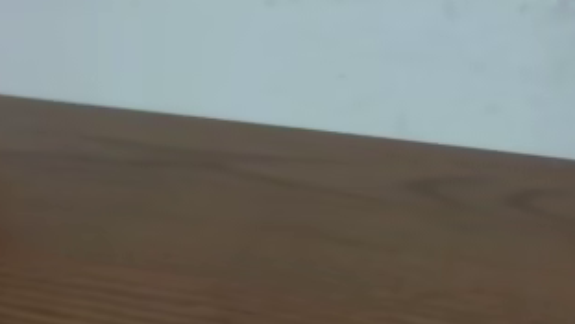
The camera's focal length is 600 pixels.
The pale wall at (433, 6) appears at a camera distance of 56 cm.
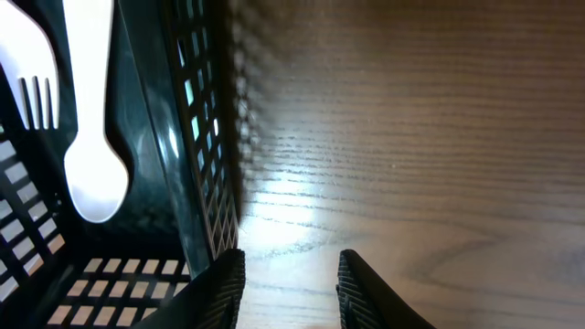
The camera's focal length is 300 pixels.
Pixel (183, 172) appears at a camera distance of 10 cm.
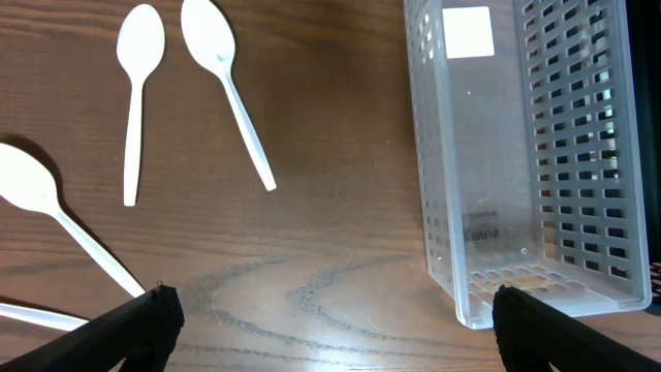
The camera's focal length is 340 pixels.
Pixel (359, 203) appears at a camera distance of 29 cm.
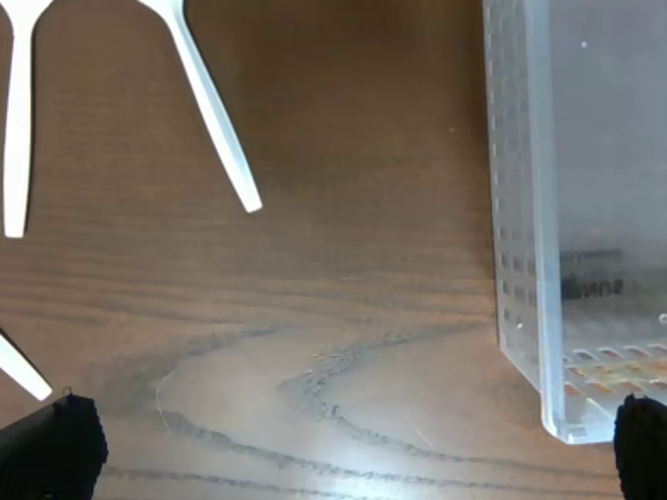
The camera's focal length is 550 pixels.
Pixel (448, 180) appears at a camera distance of 28 cm.
